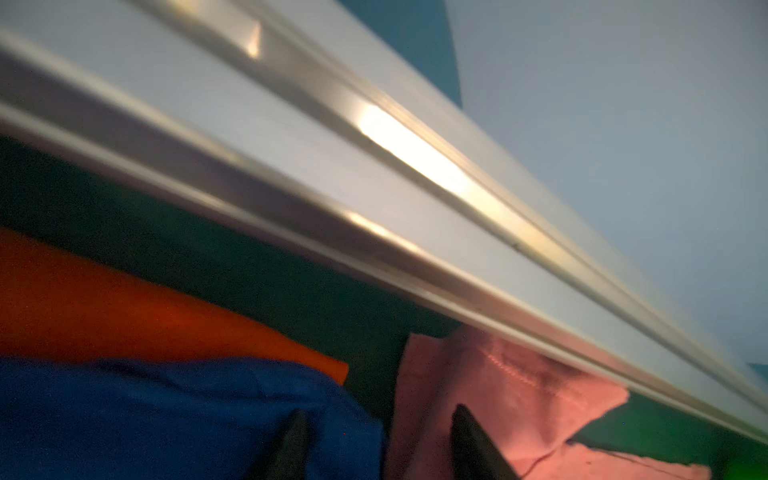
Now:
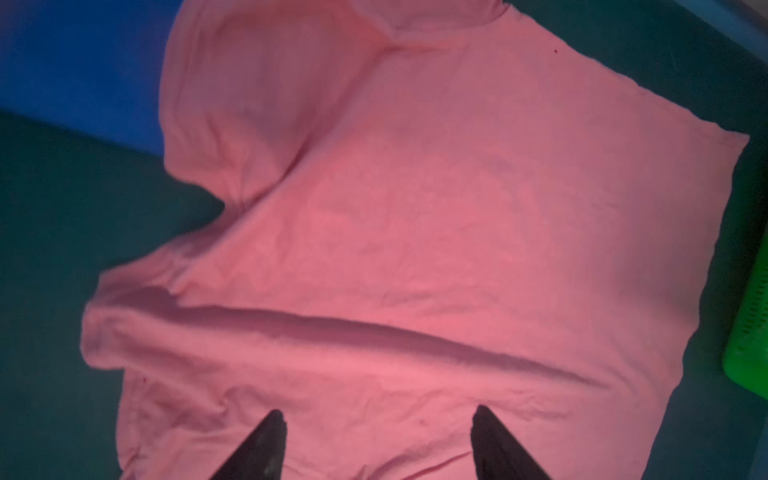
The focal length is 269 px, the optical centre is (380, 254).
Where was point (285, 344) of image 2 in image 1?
out of view
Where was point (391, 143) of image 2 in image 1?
out of view
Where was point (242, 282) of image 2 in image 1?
out of view
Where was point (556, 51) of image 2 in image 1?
[592, 458]
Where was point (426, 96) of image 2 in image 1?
out of view
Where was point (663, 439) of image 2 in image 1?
out of view
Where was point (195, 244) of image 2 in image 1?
out of view
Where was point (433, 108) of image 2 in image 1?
out of view
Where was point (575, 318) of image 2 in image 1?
out of view
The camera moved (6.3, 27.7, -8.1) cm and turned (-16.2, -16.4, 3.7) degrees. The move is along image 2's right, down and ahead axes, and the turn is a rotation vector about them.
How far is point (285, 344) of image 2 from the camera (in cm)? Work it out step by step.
Same point in image 1: out of view, so can't triangulate
Estimated depth ≈ 23.1 cm
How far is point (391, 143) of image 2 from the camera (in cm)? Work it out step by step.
Same point in image 1: out of view, so can't triangulate
Estimated depth ≈ 24.6 cm
